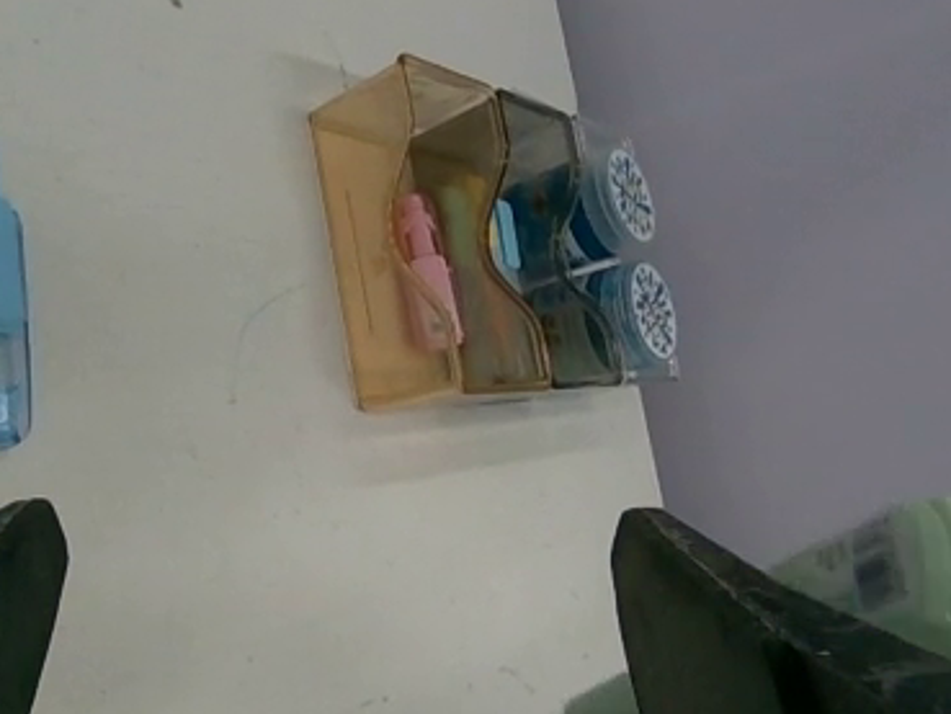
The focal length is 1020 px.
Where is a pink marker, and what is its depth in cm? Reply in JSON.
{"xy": [416, 225], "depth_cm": 53.3}
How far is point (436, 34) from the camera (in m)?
0.614
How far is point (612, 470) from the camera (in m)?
0.678
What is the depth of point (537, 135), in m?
0.580
